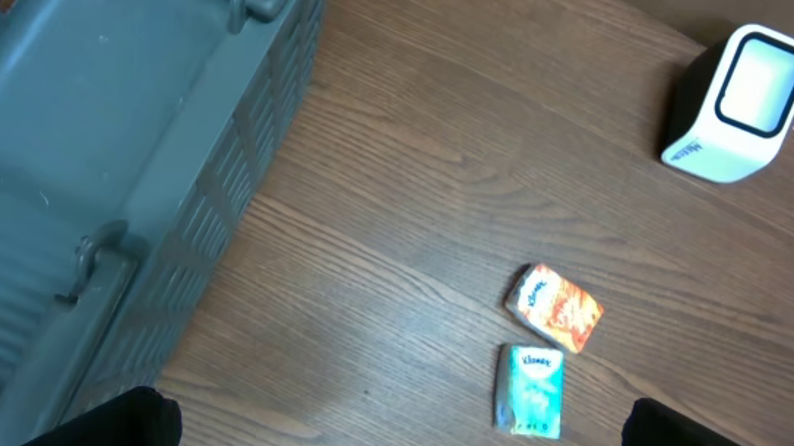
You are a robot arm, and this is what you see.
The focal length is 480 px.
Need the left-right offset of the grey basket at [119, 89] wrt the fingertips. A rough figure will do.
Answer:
0.23m to the left.
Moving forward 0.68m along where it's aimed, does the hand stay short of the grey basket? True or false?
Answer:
False.
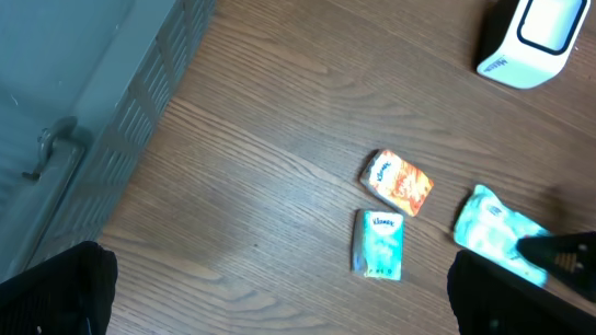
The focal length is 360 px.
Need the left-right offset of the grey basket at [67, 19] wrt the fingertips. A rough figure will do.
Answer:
0.24m to the left.
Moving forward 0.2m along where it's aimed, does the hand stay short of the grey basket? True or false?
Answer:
True.
